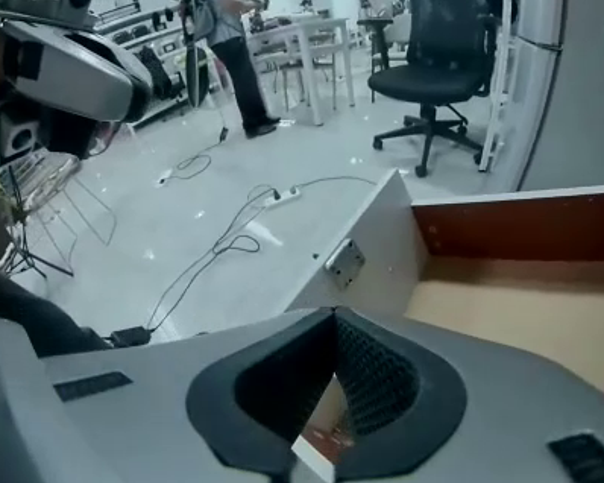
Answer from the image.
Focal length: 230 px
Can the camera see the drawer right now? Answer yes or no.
Yes
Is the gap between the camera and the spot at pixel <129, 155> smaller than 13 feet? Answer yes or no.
Yes
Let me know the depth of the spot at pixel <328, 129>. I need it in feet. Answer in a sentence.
The distance between the lens and the spot at pixel <328, 129> is 5.2 feet.
